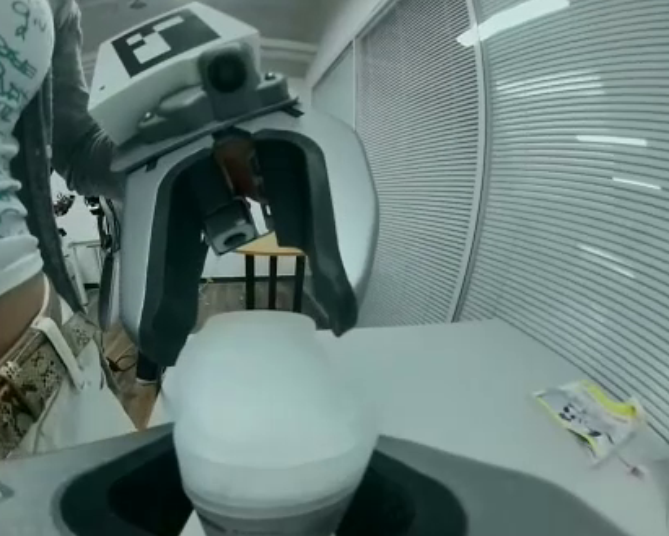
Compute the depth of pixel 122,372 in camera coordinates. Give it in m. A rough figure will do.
1.15 m.
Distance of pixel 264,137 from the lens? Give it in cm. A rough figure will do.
10 cm.
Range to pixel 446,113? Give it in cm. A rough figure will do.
109 cm.
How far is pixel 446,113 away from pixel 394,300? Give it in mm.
1020 mm.
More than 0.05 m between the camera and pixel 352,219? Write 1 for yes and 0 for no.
1
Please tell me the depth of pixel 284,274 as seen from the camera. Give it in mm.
3174 mm.
